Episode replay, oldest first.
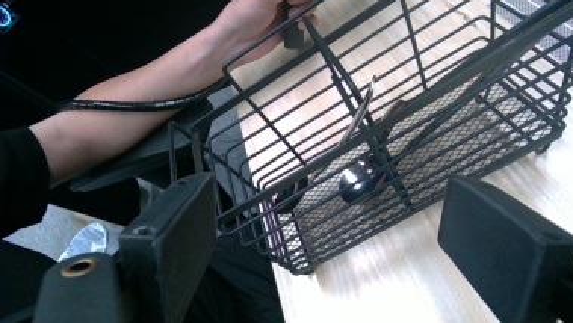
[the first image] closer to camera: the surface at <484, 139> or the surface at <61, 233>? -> the surface at <484, 139>
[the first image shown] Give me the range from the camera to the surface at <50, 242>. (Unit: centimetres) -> 163.8 centimetres
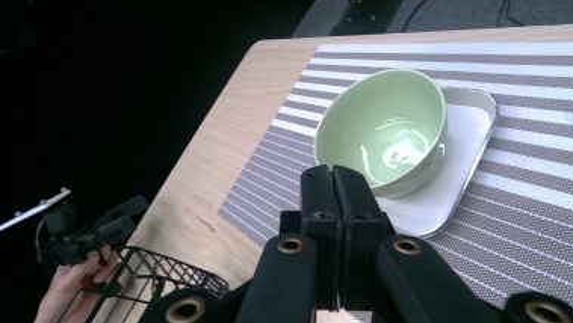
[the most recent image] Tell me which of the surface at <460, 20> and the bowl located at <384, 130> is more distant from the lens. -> the surface at <460, 20>
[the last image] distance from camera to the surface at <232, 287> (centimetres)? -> 38.6 centimetres
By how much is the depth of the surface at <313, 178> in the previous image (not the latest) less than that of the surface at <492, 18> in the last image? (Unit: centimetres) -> 93.7 centimetres
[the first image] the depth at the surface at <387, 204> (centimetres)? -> 23.8 centimetres
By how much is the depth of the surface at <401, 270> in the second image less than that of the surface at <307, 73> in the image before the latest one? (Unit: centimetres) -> 32.8 centimetres
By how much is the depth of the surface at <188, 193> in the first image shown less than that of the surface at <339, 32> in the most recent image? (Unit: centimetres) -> 159.2 centimetres
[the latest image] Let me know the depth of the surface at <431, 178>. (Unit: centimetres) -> 29.4 centimetres
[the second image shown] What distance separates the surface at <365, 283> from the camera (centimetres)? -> 8.0 centimetres
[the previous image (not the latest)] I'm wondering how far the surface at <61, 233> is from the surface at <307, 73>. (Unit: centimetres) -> 174.2 centimetres
